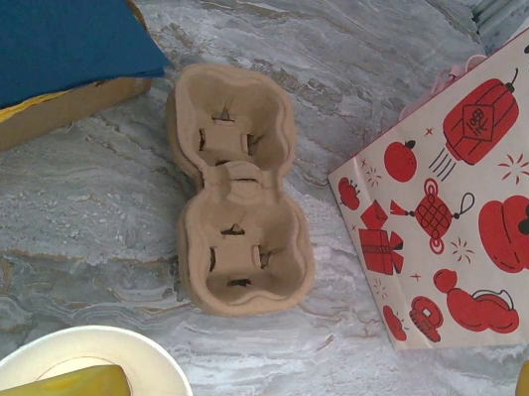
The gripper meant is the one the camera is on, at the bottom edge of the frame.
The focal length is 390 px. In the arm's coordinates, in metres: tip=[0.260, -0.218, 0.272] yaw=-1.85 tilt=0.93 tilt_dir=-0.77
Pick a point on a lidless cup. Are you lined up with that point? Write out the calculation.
Lidless cup: pixel (155, 382)
Where the gripper would land if lowered straight down: (197, 381)
Offset right in the picture ≈ -0.011 m
Offset up in the picture ≈ -0.001 m
Picture right, in the arm's axes = (cos(yaw), sin(yaw)) = (cos(-1.85), sin(-1.85)) = (-0.276, -0.961)
Picture up, in the arm's axes = (-sin(yaw), cos(yaw)) = (0.961, -0.276)
Move = offset right · picture right + offset up · picture up = -0.011 · (-0.276, -0.961) + (-0.001) · (0.961, -0.276) = (0.002, 0.011) m
Goal = tip + move = (0.260, -0.218) + (0.002, 0.011) = (0.262, -0.207) m
Distance to move = √(0.002² + 0.011²) = 0.011 m
Lined up (within 0.02 m)? 0.011 < 0.02, so yes
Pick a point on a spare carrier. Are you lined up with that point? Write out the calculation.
Spare carrier: pixel (240, 194)
Where the gripper would land if lowered straight down: (197, 381)
Offset right in the picture ≈ 0.043 m
Offset up in the picture ≈ 0.142 m
Picture right, in the arm's axes = (cos(yaw), sin(yaw)) = (cos(-1.85), sin(-1.85)) = (-0.276, -0.961)
Picture up, in the arm's axes = (-sin(yaw), cos(yaw)) = (0.961, -0.276)
Move = offset right · picture right + offset up · picture up = 0.043 · (-0.276, -0.961) + 0.142 · (0.961, -0.276) = (0.125, -0.081) m
Goal = tip + move = (0.260, -0.218) + (0.125, -0.081) = (0.385, -0.299) m
Distance to move = √(0.125² + (-0.081)²) = 0.149 m
Lined up (within 0.02 m)? 0.149 ≥ 0.02, so no
